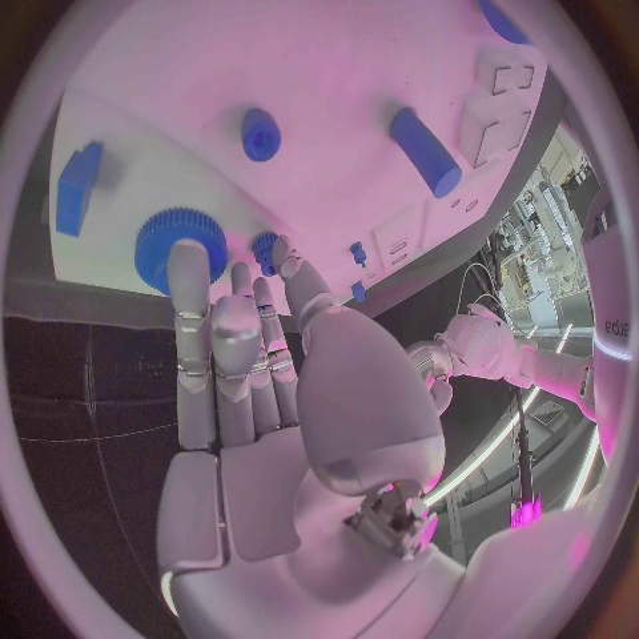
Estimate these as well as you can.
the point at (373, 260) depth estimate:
9.2 inches.
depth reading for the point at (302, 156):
2.9 inches.
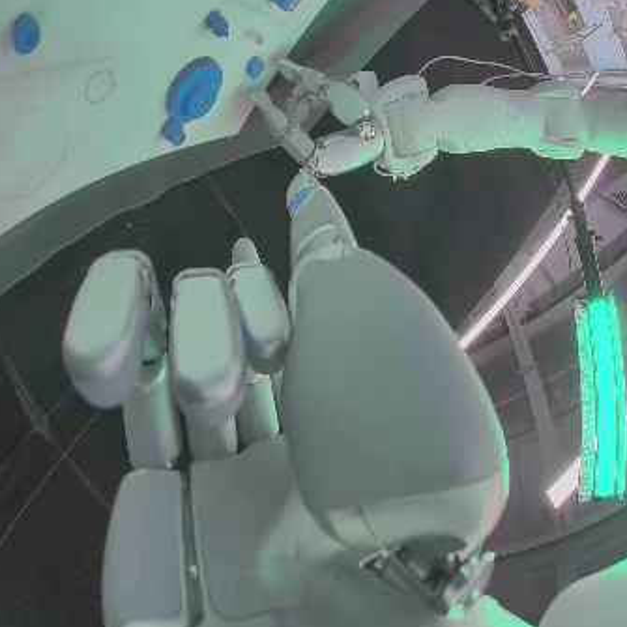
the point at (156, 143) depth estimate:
8.6 inches.
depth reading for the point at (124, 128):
6.4 inches.
